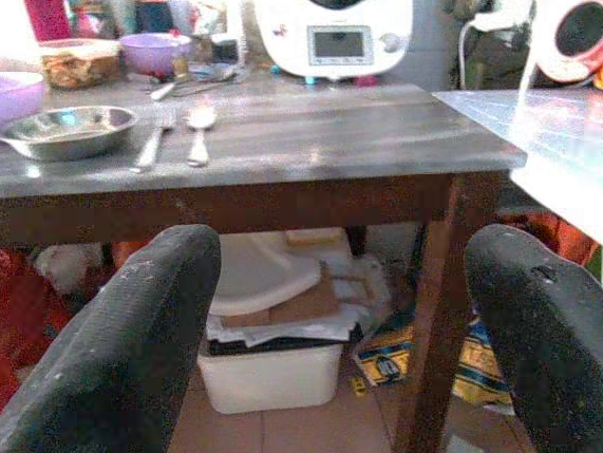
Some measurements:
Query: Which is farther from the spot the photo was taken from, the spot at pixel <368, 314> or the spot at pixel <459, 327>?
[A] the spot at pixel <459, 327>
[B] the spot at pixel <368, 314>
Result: B
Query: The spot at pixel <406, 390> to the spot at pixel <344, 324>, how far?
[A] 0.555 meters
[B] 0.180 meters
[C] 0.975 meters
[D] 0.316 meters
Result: B
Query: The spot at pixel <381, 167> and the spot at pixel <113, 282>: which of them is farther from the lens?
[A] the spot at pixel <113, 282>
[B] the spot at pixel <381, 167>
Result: B
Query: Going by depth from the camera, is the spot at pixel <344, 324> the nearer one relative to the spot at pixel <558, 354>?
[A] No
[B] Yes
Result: A
